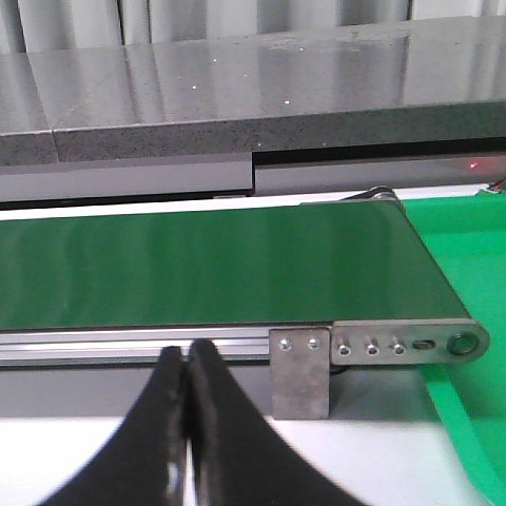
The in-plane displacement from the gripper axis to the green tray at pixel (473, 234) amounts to 25.8 cm right and 8.6 cm down.
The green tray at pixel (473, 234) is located 43.2 cm from the end effector's fingertips.
